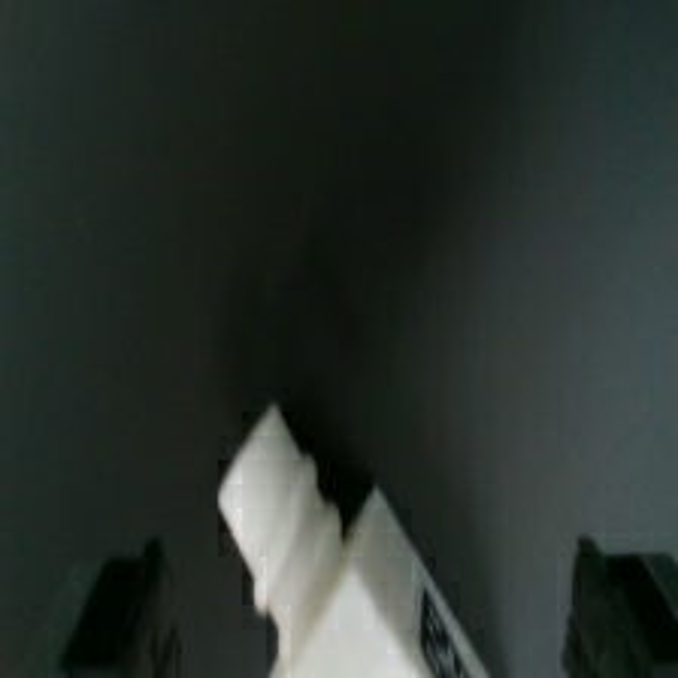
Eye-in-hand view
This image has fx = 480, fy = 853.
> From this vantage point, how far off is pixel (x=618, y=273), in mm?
It's roughly 126 millimetres from the lens.
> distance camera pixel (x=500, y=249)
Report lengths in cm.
12.7 centimetres or so.
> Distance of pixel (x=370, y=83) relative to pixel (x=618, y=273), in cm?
The distance is about 7.1 centimetres.
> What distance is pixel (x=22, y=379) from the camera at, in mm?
140 millimetres.
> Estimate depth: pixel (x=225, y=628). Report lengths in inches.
Its depth is about 5.9 inches.
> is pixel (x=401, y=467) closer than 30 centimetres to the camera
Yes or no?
Yes.
